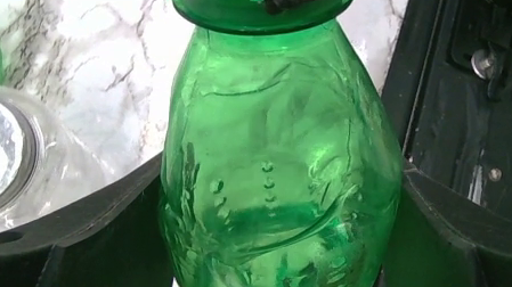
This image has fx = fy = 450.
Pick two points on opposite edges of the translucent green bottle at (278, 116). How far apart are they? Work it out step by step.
Real size ≈ 4.8 cm
Endpoints: (169, 114), (386, 118)
Size in the image = √((386 − 169)² + (118 − 114)²) = 217 px
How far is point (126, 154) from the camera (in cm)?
30.9
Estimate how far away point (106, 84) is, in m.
0.320
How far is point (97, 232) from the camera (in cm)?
8.0
